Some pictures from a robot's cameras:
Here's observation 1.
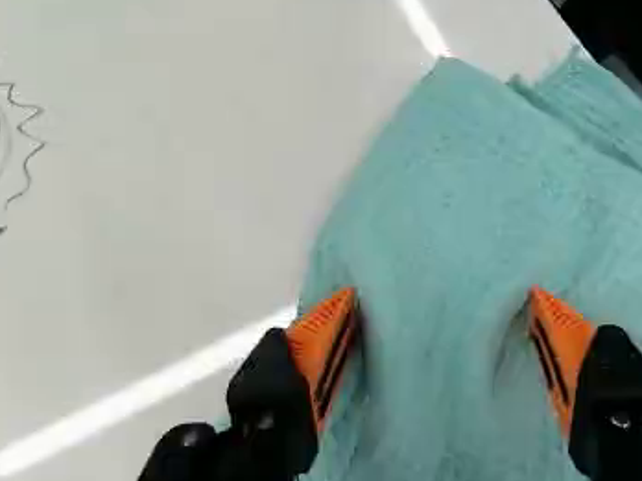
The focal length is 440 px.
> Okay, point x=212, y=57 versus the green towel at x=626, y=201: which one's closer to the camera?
the green towel at x=626, y=201
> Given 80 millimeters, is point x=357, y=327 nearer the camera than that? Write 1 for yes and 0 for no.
0
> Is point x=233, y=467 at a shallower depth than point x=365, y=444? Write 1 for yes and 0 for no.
1
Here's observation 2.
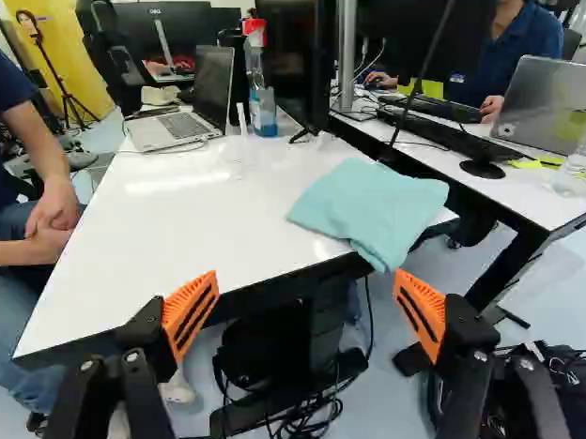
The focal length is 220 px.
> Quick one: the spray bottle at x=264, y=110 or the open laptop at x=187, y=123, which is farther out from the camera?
the open laptop
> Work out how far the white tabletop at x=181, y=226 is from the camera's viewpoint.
367 millimeters
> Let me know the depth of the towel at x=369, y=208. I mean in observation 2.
379 millimeters
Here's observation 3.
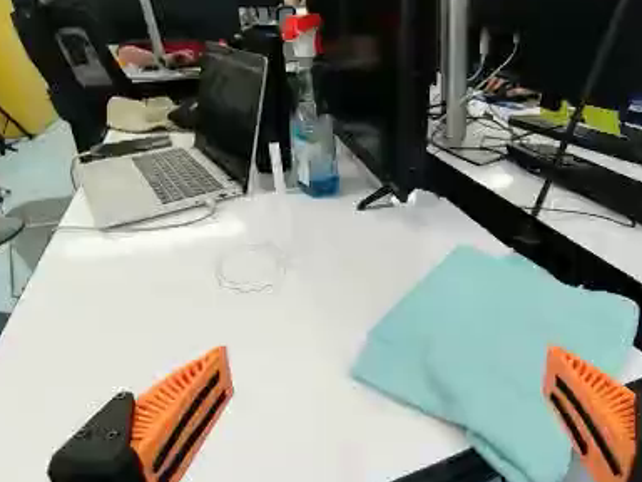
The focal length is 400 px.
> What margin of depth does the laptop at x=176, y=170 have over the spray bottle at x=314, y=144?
150 millimeters
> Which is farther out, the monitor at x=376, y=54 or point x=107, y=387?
the monitor at x=376, y=54
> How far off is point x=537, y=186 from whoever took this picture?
681 millimeters
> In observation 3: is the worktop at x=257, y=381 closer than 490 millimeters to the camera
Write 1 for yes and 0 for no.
1
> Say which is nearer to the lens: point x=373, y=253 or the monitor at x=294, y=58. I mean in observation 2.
point x=373, y=253
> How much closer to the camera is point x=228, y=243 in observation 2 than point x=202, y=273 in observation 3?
193 millimeters
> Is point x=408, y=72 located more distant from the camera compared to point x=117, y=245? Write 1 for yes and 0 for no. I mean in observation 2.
1
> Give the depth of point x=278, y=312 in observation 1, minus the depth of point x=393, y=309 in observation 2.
-822 millimeters
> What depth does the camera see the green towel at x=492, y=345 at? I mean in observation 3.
364 millimeters
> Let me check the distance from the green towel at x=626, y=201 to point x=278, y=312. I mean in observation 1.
172 millimeters
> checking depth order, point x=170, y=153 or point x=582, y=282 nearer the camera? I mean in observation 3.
point x=582, y=282
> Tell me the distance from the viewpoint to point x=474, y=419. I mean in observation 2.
73 millimeters
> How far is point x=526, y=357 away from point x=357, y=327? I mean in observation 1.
75 millimeters
